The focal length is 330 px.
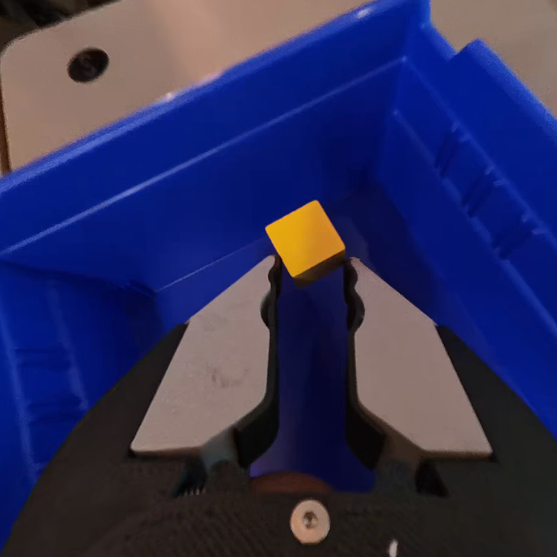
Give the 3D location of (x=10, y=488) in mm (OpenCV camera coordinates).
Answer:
(-85, 69, 117)

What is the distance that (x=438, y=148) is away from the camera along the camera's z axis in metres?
0.146

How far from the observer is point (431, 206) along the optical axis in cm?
16.9

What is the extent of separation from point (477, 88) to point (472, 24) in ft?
0.612

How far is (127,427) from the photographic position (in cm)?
7.0

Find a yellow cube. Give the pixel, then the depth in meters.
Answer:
(305, 244), 0.133 meters

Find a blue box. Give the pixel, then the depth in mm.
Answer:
[192, 169], 154 mm

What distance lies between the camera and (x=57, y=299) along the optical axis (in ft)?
0.571

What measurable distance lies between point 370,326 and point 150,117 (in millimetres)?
109

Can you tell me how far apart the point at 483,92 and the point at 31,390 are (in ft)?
0.664

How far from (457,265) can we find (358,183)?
3.19 inches

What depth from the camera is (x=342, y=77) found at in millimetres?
142

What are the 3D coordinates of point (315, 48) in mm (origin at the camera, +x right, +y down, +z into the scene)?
(16, -86, 128)

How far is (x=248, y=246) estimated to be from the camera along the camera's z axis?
0.219m

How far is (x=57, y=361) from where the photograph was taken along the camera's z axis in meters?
0.157

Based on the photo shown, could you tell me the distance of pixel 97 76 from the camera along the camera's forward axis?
0.295 meters
